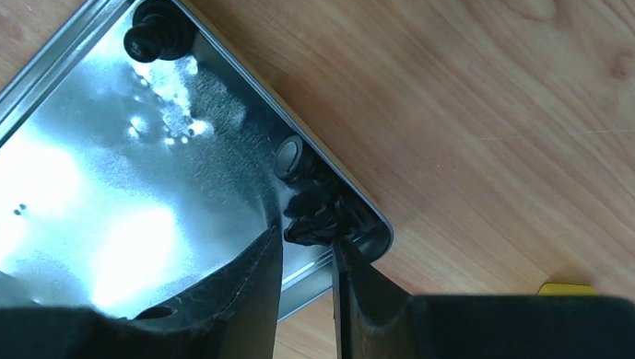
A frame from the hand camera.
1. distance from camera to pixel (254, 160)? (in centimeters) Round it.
13
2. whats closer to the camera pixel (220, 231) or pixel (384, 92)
pixel (384, 92)
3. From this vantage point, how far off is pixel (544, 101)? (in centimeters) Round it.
13
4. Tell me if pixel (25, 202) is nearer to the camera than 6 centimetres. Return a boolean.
False
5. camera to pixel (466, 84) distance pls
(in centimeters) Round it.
13
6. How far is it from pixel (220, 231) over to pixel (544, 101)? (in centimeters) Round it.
12
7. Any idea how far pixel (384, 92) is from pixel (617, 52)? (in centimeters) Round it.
7
